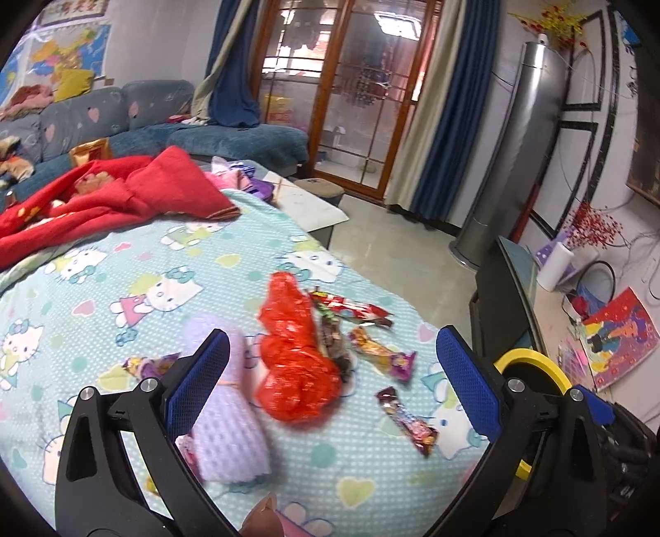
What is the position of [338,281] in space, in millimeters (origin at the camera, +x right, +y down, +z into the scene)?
(11, 25, 341)

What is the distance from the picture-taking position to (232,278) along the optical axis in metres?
0.307

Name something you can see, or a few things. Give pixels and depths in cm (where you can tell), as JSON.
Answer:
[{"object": "pale lilac foam net sleeve", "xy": [225, 417]}, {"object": "cartoon-cat blanket", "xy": [124, 298], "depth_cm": 23.1}, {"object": "red wrapper", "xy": [355, 310], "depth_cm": 28.2}, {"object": "crumpled red plastic bag", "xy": [295, 355], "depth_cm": 19.2}, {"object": "red cloth", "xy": [103, 198]}, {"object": "small purple wrapper", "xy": [142, 366], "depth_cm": 15.3}]

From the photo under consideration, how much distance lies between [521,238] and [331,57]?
7.270 feet

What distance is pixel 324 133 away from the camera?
225.2 centimetres

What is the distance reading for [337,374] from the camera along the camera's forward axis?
0.641 ft

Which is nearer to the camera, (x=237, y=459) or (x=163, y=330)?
(x=237, y=459)

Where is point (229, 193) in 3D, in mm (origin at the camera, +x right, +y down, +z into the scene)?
(-201, -140, 472)

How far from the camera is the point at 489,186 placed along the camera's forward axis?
144.0 cm

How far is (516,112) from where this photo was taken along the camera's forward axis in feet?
3.634

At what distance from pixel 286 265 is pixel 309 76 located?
2409 mm

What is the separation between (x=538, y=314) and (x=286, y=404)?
0.853m

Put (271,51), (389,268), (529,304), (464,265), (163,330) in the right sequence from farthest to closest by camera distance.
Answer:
(271,51) > (464,265) > (389,268) > (529,304) > (163,330)

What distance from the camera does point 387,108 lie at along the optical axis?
1.928 metres

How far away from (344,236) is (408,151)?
86.5 cm

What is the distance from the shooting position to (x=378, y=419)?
0.641 ft

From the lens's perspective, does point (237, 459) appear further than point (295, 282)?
No

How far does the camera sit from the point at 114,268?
260 millimetres
